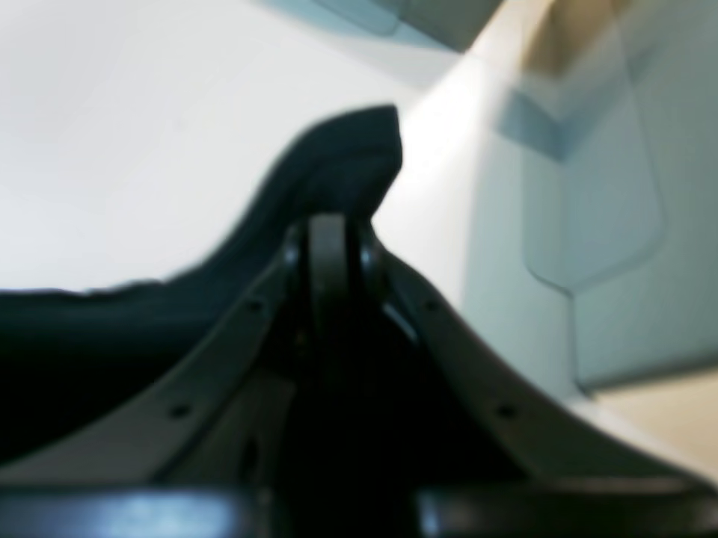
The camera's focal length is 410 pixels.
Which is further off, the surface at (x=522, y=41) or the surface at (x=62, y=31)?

The surface at (x=522, y=41)

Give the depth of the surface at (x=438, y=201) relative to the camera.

Around 0.388 m

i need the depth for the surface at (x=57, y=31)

Around 0.294 m

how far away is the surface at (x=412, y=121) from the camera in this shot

Around 0.420 m

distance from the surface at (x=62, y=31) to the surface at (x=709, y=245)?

Around 0.499 m

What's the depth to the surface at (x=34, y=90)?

Around 0.269 m

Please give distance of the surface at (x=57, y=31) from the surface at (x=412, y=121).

Around 0.306 m

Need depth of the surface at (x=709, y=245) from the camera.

Around 0.301 m

